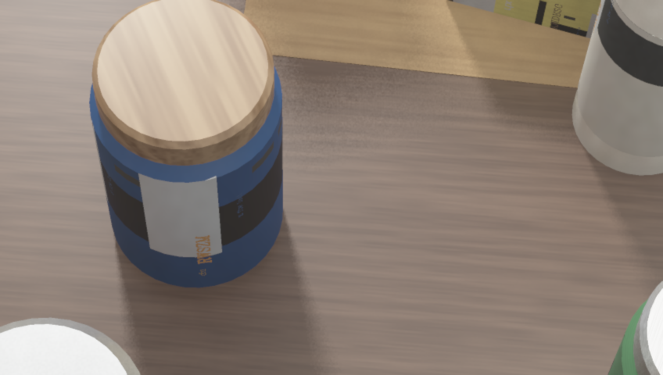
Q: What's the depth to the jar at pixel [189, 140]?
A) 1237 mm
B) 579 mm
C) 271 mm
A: B)
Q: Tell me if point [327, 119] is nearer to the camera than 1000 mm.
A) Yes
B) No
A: A)
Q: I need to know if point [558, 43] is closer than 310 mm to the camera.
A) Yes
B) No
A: B)
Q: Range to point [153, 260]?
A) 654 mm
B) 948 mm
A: A)
